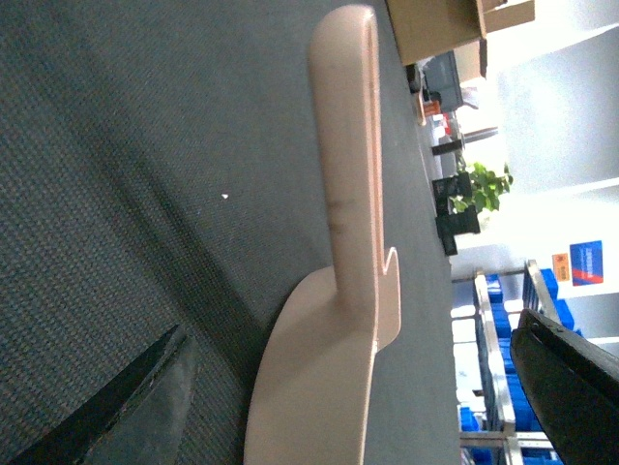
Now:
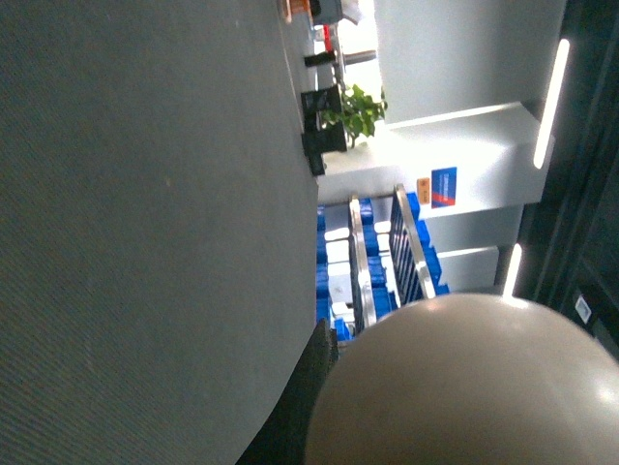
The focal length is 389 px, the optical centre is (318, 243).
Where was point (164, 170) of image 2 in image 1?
hidden
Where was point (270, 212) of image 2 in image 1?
[419, 291]
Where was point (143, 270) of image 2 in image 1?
hidden
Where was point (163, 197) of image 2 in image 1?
hidden
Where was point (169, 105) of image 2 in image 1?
hidden
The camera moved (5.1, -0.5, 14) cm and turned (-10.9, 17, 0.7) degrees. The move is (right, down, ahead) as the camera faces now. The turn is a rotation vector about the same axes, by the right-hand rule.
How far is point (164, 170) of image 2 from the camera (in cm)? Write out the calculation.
In image 1: hidden, so can't triangulate
Depth ≈ 31.6 cm
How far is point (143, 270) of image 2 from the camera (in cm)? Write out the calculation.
In image 1: hidden, so can't triangulate
Depth ≈ 26.8 cm
